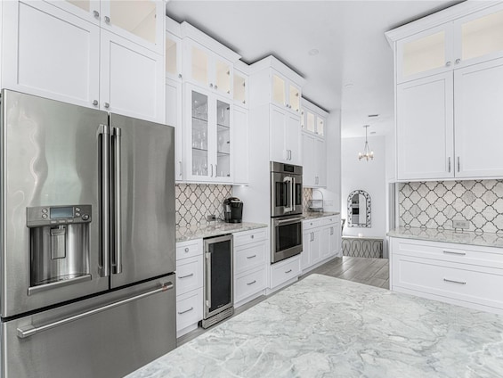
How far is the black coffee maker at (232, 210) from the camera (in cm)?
349.0
